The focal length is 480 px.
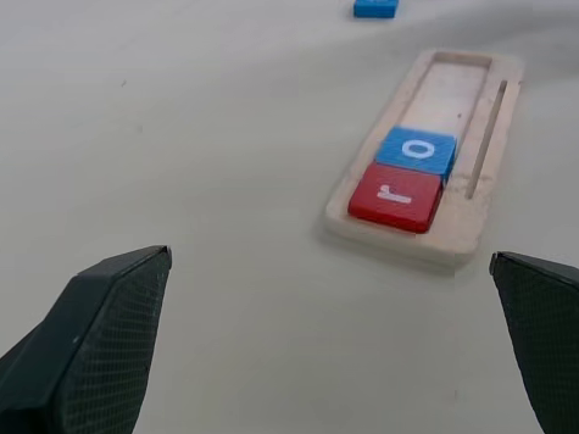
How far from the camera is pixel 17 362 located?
0.060m

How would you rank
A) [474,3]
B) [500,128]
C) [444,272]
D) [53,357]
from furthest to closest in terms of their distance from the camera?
[474,3], [500,128], [444,272], [53,357]

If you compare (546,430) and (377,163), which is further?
(377,163)

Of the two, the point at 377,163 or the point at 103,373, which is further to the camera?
the point at 377,163

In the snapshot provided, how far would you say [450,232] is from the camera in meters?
0.163

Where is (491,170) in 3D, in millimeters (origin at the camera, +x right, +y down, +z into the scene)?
(79, -18, 187)

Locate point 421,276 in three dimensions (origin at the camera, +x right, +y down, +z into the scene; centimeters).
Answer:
(4.4, 2.0, 15.8)

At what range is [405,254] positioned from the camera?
0.165 meters

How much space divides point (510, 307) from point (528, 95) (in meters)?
0.178

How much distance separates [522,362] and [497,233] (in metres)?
0.089

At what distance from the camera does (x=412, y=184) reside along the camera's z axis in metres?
0.177

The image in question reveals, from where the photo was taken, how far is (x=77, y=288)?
72mm

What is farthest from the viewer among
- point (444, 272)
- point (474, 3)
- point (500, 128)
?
point (474, 3)

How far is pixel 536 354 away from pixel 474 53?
0.738 ft

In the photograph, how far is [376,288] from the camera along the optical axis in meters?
0.156

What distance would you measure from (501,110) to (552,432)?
176 millimetres

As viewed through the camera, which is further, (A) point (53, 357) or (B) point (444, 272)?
(B) point (444, 272)

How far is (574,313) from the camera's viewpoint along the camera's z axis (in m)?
0.071

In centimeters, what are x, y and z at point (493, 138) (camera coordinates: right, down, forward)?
(8.6, -3.3, 20.3)

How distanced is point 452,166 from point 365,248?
0.178 feet

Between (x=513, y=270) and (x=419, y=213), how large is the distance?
74 mm

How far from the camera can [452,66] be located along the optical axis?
262 millimetres

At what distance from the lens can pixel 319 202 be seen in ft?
0.625
